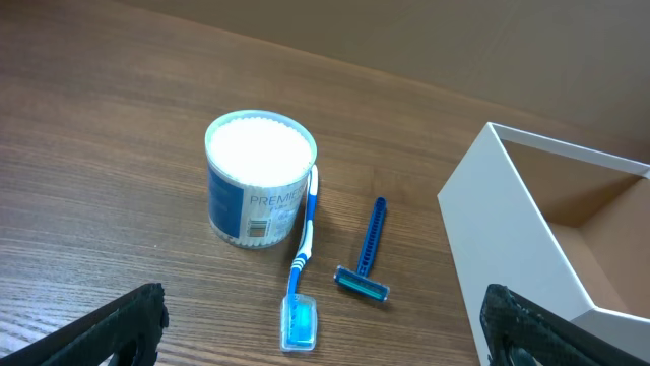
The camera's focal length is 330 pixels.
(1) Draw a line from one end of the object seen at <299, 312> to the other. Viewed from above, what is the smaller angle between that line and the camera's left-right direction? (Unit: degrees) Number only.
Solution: 89
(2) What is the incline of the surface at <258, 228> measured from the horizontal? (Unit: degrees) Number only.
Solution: 88
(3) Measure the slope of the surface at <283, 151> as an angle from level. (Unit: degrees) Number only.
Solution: 5
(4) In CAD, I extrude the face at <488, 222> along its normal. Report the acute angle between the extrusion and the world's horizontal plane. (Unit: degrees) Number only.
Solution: 0
